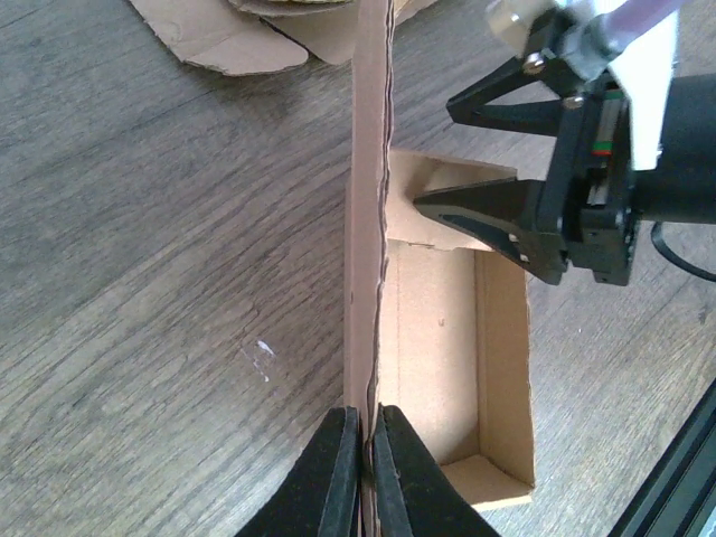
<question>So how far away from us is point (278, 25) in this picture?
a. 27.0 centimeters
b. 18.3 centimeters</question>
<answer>a.</answer>
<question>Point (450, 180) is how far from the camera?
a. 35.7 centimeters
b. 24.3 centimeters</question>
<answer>b.</answer>
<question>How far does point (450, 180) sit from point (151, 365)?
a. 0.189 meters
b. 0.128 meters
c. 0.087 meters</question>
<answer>a.</answer>
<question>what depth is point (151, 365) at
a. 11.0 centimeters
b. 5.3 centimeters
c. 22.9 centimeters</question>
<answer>c.</answer>
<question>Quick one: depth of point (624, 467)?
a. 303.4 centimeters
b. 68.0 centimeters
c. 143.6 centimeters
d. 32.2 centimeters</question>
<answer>d.</answer>
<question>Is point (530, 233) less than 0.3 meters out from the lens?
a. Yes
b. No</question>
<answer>a.</answer>
